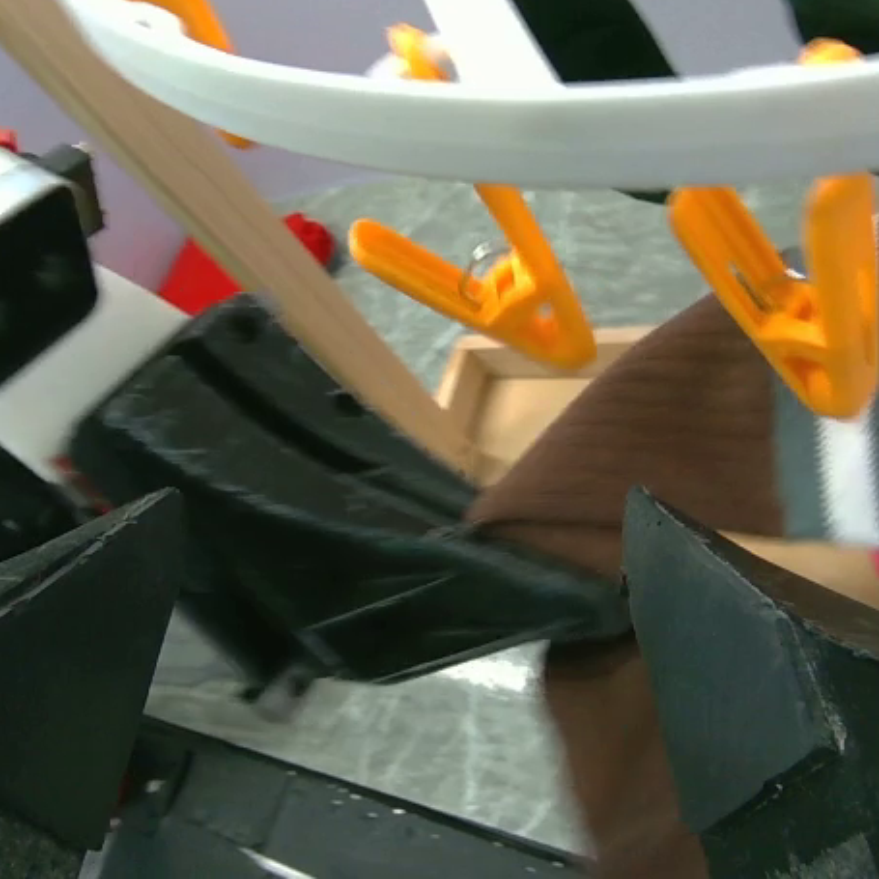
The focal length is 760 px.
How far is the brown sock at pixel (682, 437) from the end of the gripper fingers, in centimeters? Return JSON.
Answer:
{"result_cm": 6}
